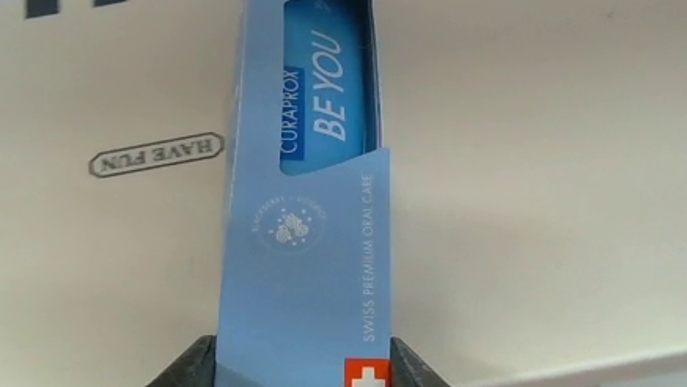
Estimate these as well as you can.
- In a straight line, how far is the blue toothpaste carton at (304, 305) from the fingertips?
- Around 21mm.
